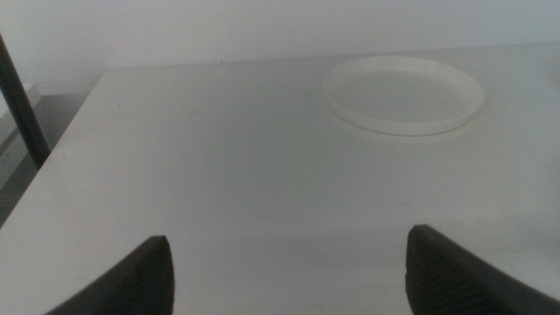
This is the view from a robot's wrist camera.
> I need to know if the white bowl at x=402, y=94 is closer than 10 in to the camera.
nope
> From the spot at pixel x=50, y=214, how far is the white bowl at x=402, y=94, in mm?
415 mm
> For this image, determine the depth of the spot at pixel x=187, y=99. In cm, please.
Estimated at 53 cm.
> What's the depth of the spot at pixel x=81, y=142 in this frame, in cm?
Roughly 45 cm from the viewpoint.
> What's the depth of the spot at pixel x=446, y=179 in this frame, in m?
About 0.37 m from the camera.
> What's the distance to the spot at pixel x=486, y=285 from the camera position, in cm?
Looks like 8 cm.
